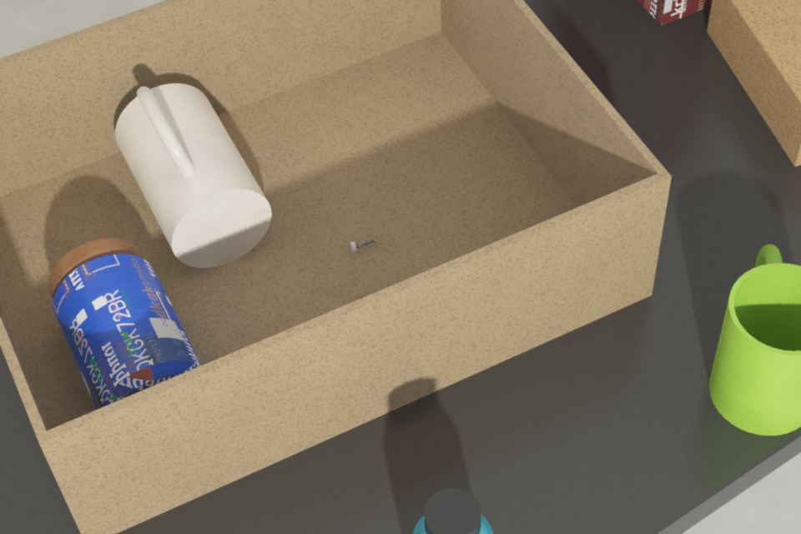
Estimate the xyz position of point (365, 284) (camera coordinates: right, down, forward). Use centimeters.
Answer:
(-2.4, 1.2, 96.7)

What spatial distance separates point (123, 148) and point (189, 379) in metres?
0.27

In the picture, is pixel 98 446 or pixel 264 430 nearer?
pixel 98 446

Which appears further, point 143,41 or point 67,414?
point 143,41

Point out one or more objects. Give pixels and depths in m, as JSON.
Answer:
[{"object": "jar", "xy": [118, 320], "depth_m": 0.870}]

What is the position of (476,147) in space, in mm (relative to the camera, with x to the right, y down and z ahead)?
(56, -88, 1041)

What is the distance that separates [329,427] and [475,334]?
0.11m

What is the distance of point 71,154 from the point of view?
1.03 meters

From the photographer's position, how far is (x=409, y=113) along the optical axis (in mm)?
1064

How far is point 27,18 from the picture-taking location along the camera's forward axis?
2.32 metres

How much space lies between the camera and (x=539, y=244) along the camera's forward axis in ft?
2.78

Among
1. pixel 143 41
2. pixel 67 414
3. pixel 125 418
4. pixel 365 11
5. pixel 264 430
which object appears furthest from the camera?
pixel 365 11

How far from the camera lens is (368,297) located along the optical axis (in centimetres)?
81.4

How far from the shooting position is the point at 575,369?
922 mm

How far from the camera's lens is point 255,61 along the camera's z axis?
1.05 m

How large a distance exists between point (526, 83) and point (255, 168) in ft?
0.68

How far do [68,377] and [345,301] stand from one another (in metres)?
0.19

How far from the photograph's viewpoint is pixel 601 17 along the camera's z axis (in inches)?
44.28
